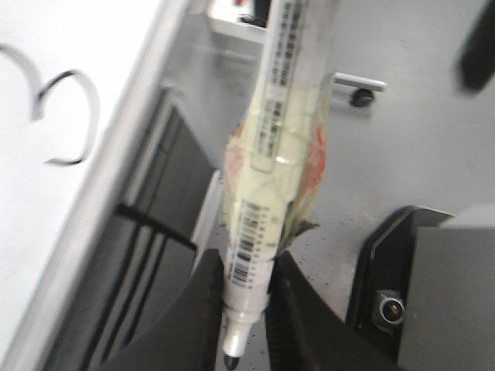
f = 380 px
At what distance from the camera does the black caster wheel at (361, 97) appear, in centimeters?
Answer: I'd say 114.3 centimetres.
